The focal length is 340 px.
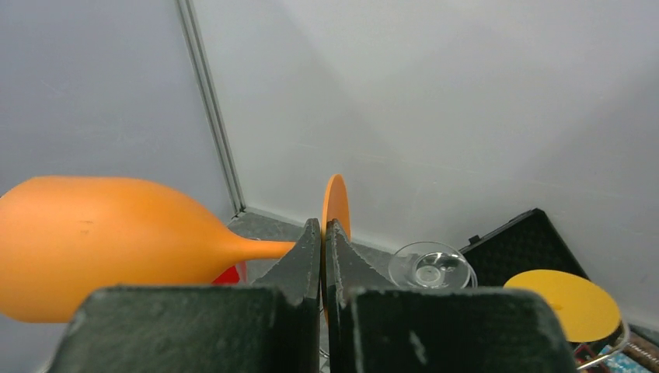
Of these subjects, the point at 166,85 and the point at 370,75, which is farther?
the point at 166,85

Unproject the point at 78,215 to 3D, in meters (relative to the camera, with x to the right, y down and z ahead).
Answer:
(-0.116, 0.013, 0.155)

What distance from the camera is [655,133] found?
480 mm

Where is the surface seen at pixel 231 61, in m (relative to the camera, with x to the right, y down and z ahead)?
(-0.235, -0.311, 0.820)

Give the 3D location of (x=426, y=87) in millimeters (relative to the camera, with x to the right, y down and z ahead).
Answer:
(181, -185, 617)

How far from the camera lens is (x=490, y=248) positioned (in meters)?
0.549

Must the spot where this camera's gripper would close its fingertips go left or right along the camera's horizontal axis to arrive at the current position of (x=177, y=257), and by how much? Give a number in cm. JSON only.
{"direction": "left", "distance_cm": 6.9}

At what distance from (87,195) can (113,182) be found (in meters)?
0.014

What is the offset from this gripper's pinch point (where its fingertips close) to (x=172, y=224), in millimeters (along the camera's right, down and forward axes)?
(-72, 1, 9)

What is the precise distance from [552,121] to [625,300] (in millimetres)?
370

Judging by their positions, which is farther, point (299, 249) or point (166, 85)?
point (166, 85)

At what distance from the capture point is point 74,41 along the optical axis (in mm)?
633

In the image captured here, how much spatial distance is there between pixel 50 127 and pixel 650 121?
0.998m

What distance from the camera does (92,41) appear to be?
2.156 feet

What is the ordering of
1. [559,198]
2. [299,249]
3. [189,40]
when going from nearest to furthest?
[299,249] → [559,198] → [189,40]

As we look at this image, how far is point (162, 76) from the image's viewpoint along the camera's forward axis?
79.3 centimetres

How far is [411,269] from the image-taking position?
305 mm

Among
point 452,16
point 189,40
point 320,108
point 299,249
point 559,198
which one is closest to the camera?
point 299,249

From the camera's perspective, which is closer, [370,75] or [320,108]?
[370,75]

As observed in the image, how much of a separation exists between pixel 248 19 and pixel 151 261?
2.364 ft

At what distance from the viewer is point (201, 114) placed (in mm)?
906

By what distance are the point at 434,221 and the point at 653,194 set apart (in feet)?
1.178

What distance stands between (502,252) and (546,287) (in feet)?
1.001

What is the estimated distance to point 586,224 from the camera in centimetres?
58.5

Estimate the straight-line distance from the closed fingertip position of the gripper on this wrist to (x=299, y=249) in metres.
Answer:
0.045

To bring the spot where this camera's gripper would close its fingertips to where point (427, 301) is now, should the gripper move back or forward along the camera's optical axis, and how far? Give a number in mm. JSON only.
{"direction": "back", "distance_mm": 116}

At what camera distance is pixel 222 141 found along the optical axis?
964 mm
